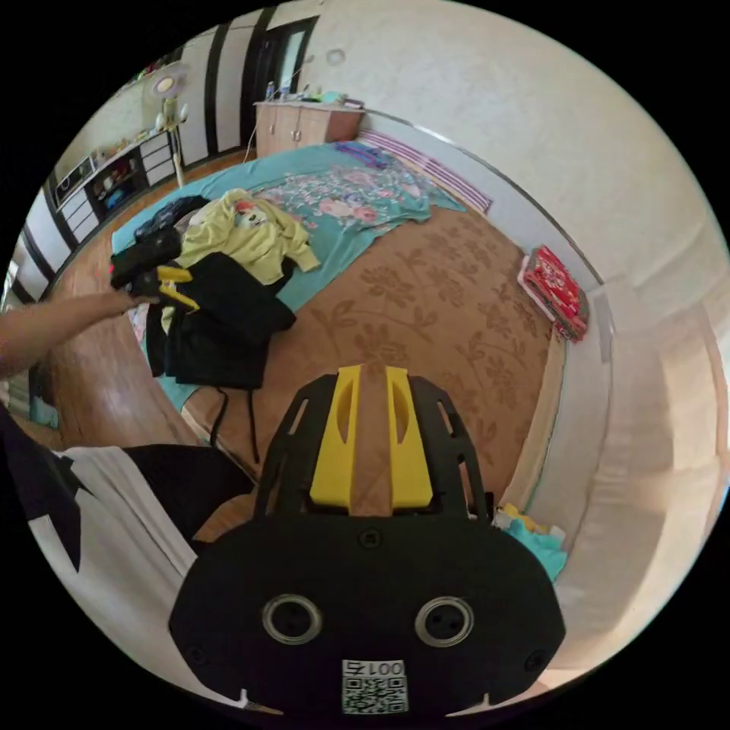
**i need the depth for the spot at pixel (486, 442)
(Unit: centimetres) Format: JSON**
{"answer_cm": 66.7}

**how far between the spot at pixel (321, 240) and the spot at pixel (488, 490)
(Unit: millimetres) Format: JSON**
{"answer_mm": 1117}

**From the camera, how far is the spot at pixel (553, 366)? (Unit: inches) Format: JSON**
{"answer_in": 35.8}

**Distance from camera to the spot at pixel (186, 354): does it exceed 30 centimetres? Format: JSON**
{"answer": true}

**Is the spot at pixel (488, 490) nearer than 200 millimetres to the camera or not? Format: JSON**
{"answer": false}

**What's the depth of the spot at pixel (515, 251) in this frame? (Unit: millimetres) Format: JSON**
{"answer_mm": 1230}

